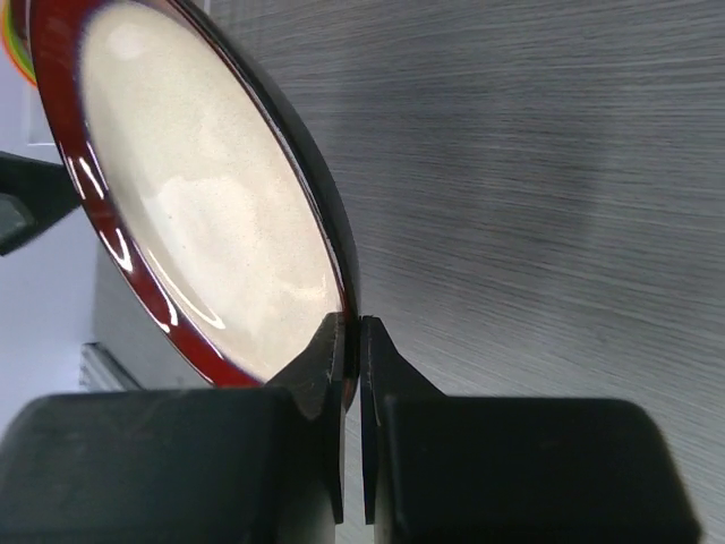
What's the distance from my viewpoint to the spot at pixel (145, 161)?
a) 20 centimeters b) 36 centimeters
Answer:
a) 20 centimeters
Quick one: the spot at pixel (47, 266) or the spot at pixel (527, 54), which is farther out from the camera?
a) the spot at pixel (527, 54) b) the spot at pixel (47, 266)
Answer:
b) the spot at pixel (47, 266)
I'm trying to figure out how much farther back the spot at pixel (429, 286) is than the spot at pixel (84, 163). Any idea?
a) 3 centimeters b) 6 centimeters
Answer:
b) 6 centimeters
